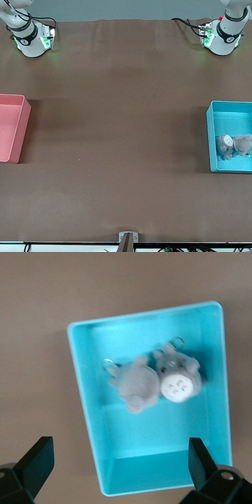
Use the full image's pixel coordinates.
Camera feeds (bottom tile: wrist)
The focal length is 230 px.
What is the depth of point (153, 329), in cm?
45.7
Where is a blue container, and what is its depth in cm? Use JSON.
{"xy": [169, 433], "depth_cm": 50.4}
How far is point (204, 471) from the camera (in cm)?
11.5
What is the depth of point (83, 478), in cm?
52.7
